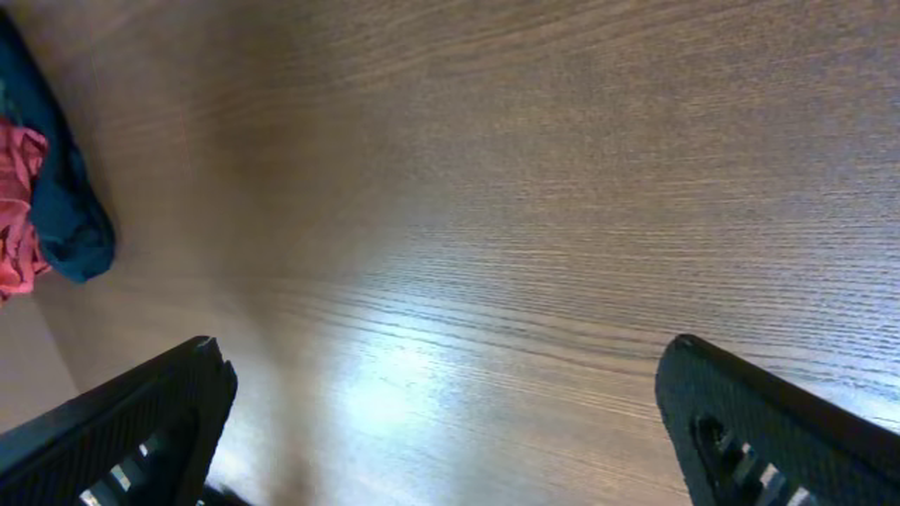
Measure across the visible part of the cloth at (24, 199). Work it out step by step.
Real span ~ 18.3 cm
Opposite edges: (24, 128), (24, 291)
Apparent span = 291 - 128 = 163 px
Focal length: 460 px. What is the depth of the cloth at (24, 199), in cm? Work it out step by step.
Depth = focal length * real span / apparent span = 460 * 18.3 / 163 = 51.6 cm
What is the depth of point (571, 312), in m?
0.256
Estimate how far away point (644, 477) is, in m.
0.266
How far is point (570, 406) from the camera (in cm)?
27.7
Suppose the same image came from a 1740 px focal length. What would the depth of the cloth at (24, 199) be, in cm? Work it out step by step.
Depth = focal length * real span / apparent span = 1740 * 18.3 / 163 = 195.3 cm
